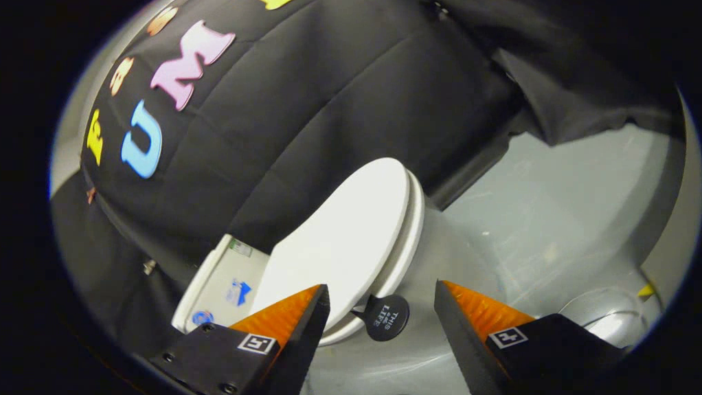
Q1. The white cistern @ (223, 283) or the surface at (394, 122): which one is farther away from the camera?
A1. the surface at (394, 122)

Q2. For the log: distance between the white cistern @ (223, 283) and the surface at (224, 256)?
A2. 0.073 m

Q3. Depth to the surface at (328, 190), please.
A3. 0.774 m

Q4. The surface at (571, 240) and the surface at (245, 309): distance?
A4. 0.719 m

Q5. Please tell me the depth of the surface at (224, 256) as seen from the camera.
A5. 0.427 m

